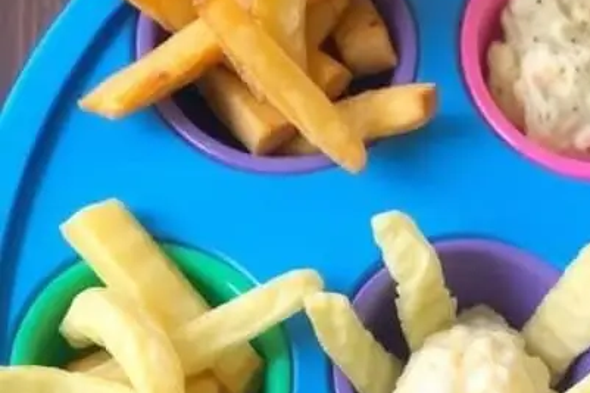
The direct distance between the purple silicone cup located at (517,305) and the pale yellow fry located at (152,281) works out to four inches.
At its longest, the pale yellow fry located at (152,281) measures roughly two inches.
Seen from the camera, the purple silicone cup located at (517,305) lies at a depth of twenty-five inches.
